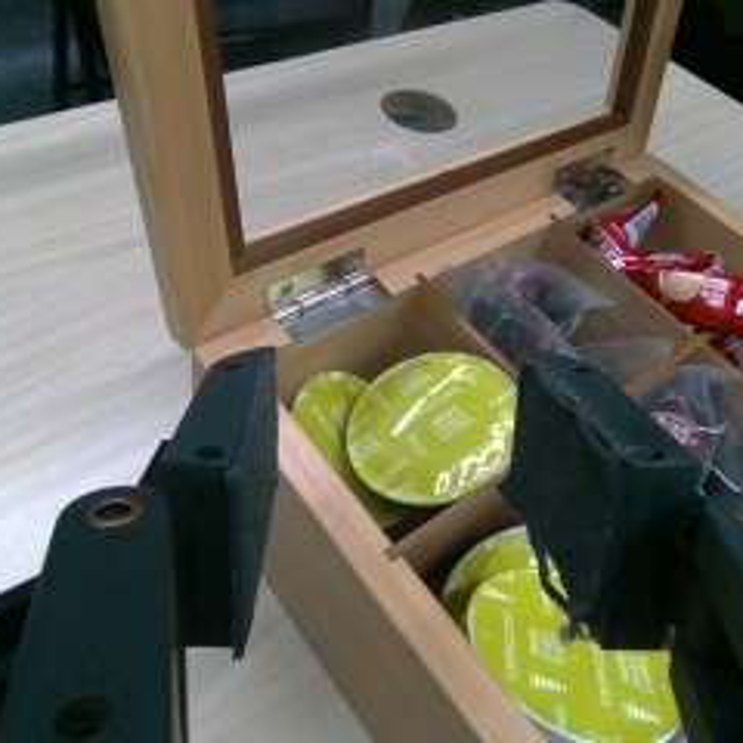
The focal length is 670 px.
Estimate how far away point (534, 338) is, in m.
0.224
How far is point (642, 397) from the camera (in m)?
0.215
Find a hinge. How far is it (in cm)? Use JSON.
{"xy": [329, 292], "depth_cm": 21.5}
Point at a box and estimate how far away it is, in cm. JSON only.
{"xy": [434, 122], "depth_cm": 44.7}
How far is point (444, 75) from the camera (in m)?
0.465
